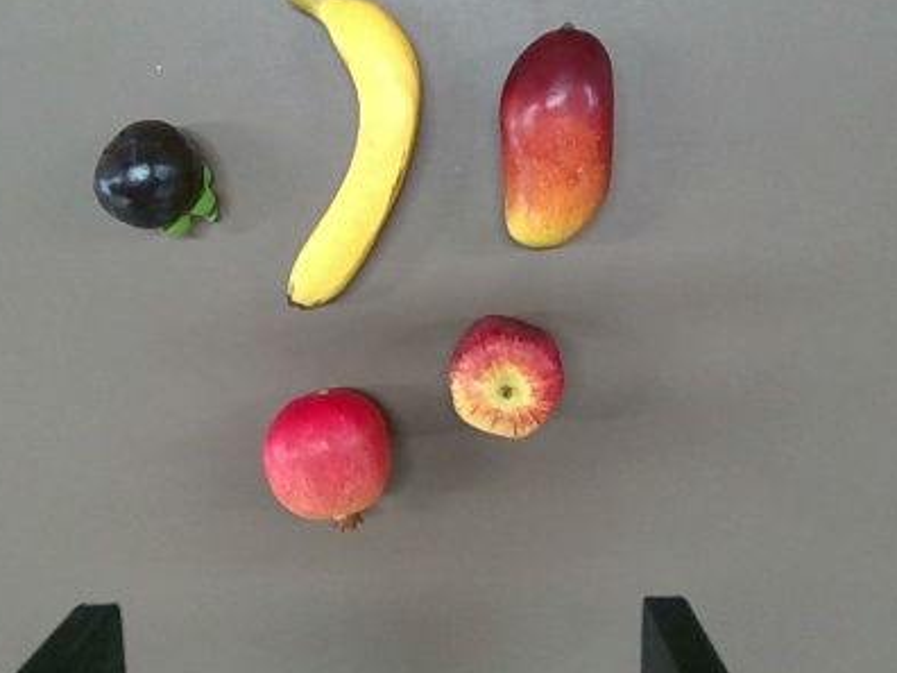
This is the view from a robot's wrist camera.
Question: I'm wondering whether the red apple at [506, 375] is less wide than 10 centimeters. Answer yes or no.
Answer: Yes.

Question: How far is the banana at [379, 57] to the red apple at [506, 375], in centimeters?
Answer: 19.2 centimeters.

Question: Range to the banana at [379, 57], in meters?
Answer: 0.492 meters.

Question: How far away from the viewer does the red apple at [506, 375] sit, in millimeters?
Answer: 499 millimeters.

